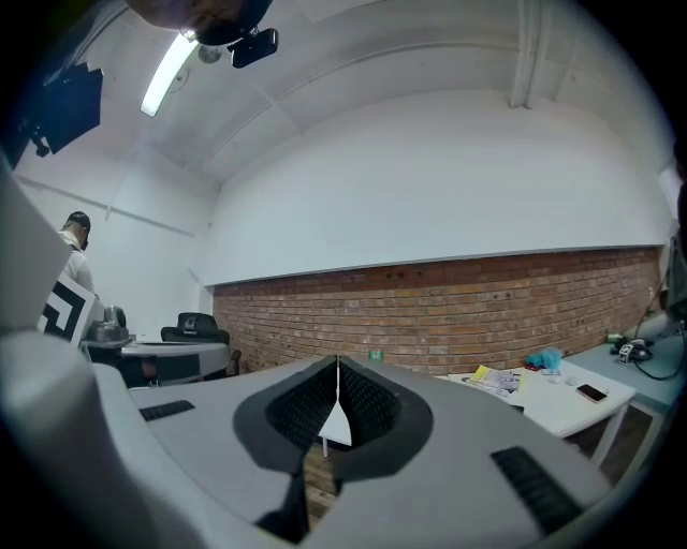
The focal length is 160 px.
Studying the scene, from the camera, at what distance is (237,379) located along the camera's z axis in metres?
0.066

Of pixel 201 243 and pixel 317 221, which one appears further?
pixel 201 243

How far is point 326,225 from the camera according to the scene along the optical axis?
1107 millimetres

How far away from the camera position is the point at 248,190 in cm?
171.8

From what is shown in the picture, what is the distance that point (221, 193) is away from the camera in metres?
2.143

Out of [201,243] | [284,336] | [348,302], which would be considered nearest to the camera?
[348,302]

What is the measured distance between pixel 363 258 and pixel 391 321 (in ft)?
1.386

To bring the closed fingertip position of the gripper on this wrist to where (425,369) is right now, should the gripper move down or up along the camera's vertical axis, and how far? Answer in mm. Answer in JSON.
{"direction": "down", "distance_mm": 486}

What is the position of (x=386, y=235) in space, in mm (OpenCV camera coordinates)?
(277, -255, 914)

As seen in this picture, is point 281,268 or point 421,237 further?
point 281,268

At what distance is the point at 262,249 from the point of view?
4.505ft

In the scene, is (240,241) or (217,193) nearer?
(240,241)

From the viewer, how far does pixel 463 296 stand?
80.5cm

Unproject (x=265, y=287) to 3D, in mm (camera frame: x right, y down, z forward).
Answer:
(-718, 90, 1490)

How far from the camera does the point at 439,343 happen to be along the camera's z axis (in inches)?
32.25

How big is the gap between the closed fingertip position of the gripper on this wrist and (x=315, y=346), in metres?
1.164

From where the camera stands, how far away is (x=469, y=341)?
745 mm

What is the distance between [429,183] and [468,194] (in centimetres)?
24.0

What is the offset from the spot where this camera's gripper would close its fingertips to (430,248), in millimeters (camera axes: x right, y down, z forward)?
(498, -217, 692)

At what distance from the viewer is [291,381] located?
0.232 ft

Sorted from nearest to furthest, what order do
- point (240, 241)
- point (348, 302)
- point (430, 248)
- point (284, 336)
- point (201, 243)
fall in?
point (430, 248)
point (348, 302)
point (284, 336)
point (240, 241)
point (201, 243)

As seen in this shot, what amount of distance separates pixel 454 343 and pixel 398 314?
374 mm

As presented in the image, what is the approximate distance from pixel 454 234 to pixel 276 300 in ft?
4.675

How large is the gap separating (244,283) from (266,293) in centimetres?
42.1

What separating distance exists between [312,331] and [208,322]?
31.20 inches

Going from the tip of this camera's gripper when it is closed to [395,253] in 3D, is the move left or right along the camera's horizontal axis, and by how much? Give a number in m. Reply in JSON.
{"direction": "right", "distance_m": 0.321}

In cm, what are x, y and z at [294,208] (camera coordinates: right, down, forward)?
(-38.0, -59.2, 127.7)
